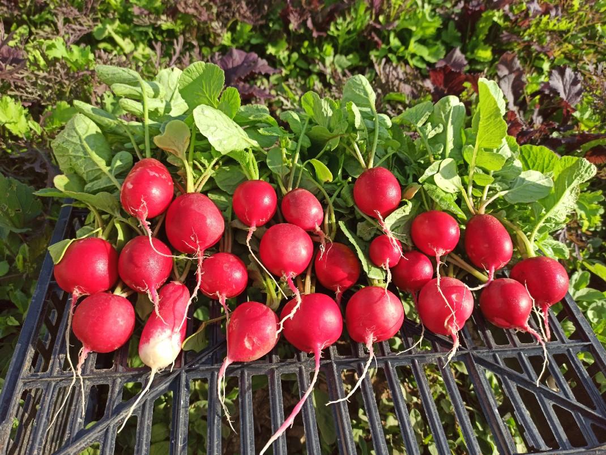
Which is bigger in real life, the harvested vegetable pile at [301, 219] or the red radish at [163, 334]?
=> The harvested vegetable pile
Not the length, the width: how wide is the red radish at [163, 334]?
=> Approx. 1.0 in
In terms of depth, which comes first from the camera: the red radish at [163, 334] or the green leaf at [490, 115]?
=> The red radish
